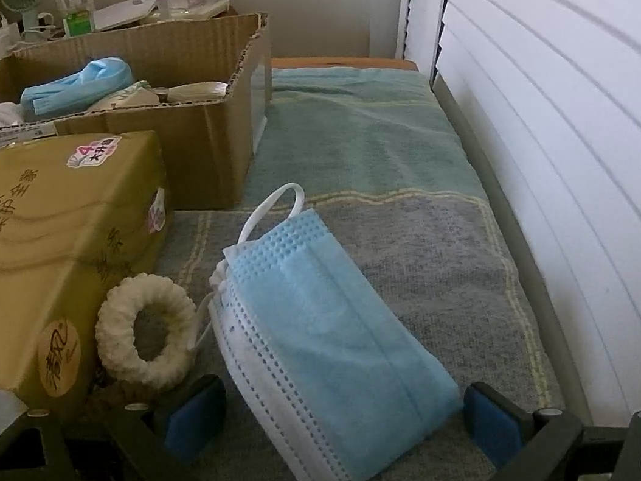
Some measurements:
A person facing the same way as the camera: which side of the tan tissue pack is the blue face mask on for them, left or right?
Right.
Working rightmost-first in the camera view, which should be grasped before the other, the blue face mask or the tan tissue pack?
The blue face mask.
